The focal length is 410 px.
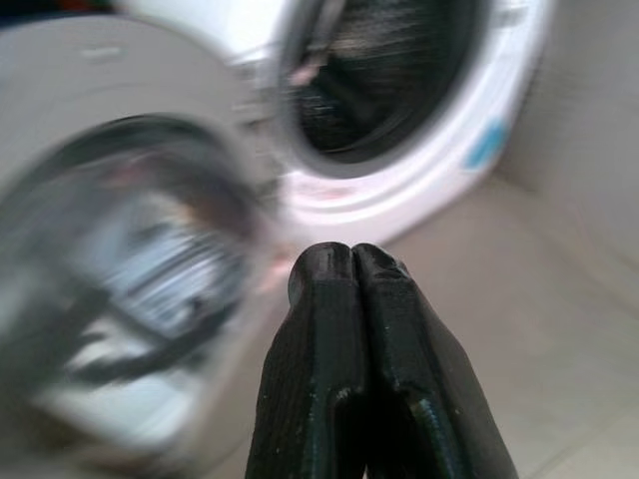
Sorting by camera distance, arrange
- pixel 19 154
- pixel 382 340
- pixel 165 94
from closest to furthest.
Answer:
pixel 382 340, pixel 19 154, pixel 165 94

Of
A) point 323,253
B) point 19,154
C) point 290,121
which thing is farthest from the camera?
point 290,121

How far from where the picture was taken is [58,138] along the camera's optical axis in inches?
11.64

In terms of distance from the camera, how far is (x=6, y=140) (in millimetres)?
270

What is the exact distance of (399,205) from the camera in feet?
2.51

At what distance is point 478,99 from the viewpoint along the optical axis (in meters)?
0.68

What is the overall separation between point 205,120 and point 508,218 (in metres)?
0.73

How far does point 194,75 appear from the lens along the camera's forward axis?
0.38m

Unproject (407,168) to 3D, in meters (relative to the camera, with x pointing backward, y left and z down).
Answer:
(-0.718, -0.148, -0.122)

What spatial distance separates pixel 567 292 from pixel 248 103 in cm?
72.8

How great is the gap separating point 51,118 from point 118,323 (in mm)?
167

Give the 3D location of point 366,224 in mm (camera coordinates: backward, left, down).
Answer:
(-757, -80, -25)

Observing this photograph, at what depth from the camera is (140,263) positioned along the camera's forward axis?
34.7 centimetres

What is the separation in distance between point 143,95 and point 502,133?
2.184 ft

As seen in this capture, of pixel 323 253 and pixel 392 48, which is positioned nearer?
pixel 323 253

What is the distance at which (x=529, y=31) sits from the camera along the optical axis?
0.62 meters

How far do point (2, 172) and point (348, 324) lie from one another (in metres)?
0.31

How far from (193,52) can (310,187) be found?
29.5 centimetres

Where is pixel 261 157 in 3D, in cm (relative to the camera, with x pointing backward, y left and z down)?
(-49.4, 7.6, -9.7)

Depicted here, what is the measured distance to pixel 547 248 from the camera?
2.821 ft

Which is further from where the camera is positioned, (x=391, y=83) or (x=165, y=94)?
(x=391, y=83)

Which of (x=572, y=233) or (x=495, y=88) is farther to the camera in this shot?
(x=572, y=233)

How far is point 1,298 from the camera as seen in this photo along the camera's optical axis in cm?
28.9
